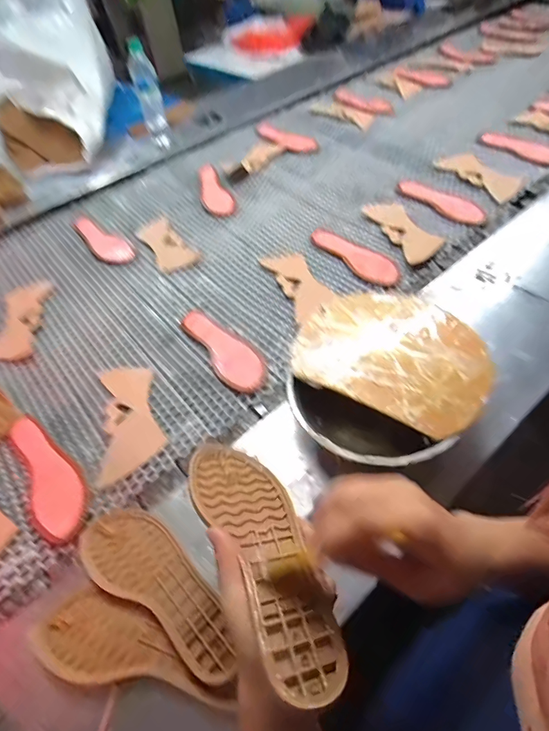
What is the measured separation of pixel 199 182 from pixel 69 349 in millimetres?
561

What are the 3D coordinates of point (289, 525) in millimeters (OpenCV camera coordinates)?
(13, 141, 339)

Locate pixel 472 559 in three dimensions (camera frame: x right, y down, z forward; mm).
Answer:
(119, 117, 233)

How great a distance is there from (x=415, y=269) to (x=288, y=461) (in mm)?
449

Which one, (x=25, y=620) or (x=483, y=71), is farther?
(x=483, y=71)

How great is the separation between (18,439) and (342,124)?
1142 millimetres

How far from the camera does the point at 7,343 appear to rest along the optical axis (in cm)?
72.1

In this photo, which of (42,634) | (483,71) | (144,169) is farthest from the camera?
(483,71)

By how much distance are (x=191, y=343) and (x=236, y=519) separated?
1.307ft

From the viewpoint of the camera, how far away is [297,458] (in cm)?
50.0

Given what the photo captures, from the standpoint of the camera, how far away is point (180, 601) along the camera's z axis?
0.399 metres

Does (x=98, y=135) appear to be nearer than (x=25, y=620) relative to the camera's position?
No

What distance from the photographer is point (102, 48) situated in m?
1.273

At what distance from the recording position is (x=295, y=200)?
0.941m

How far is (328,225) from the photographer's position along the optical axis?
2.840ft

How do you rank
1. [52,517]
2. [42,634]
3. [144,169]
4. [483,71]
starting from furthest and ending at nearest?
[483,71] → [144,169] → [52,517] → [42,634]

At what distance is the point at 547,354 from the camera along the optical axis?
55.7 centimetres

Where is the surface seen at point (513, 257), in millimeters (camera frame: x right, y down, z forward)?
(416, -187, 673)

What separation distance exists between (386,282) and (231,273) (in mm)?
308

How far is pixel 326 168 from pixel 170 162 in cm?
44.8

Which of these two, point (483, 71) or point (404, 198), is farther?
point (483, 71)

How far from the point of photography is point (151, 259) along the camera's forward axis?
2.771 ft

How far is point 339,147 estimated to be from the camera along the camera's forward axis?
1.070m
